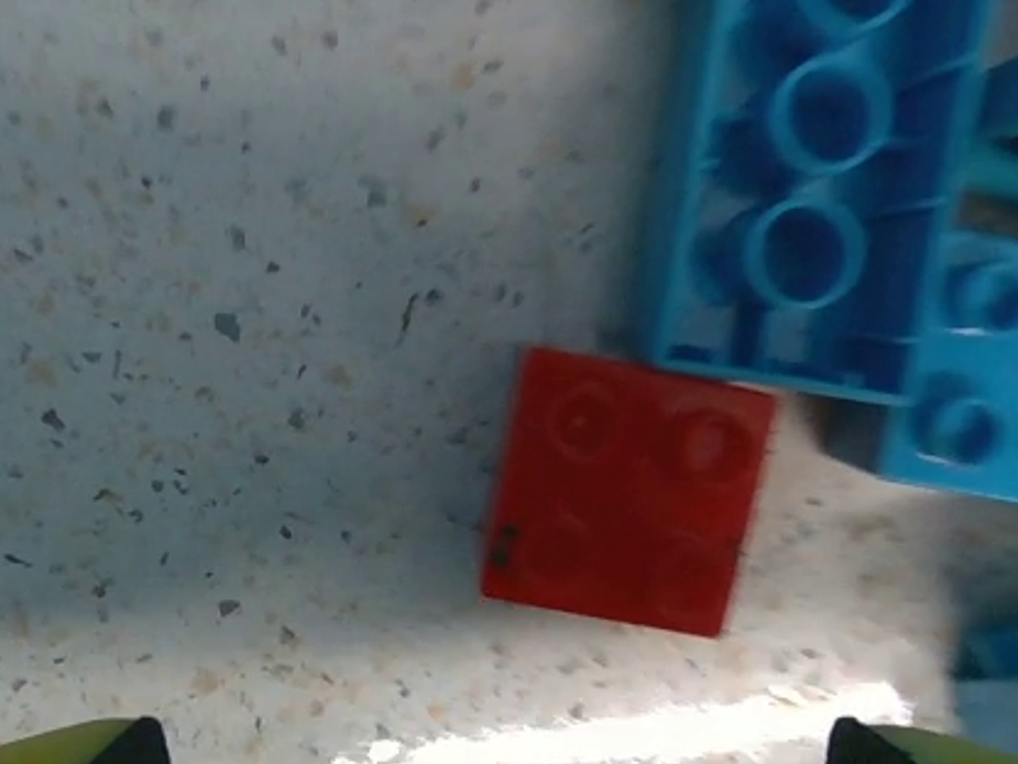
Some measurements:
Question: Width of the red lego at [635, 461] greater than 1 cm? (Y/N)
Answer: Y

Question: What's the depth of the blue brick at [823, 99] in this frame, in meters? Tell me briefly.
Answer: The blue brick at [823, 99] sits 0.11 m from the camera.

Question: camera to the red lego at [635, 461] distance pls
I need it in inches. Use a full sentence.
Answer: The range from the camera to the red lego at [635, 461] is 5 in.

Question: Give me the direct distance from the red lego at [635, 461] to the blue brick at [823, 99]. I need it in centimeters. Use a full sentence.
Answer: The segment joining the red lego at [635, 461] and the blue brick at [823, 99] has a length of 5 cm.

